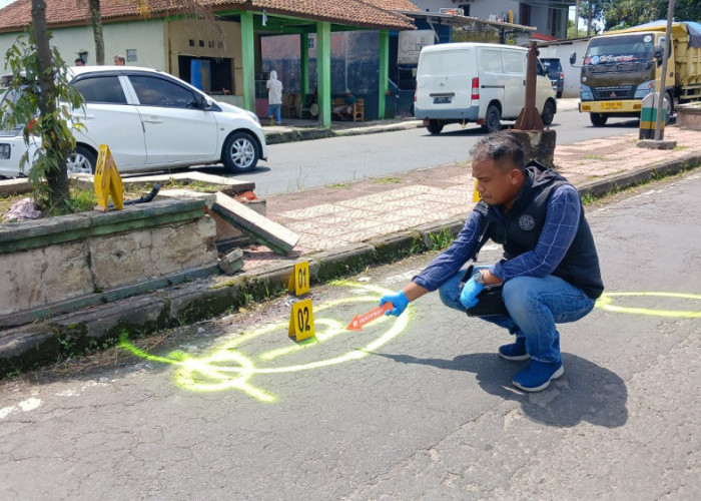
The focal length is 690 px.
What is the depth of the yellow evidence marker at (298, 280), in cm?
522.7
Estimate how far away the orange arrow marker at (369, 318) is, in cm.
387.9
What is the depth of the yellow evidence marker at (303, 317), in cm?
435.5
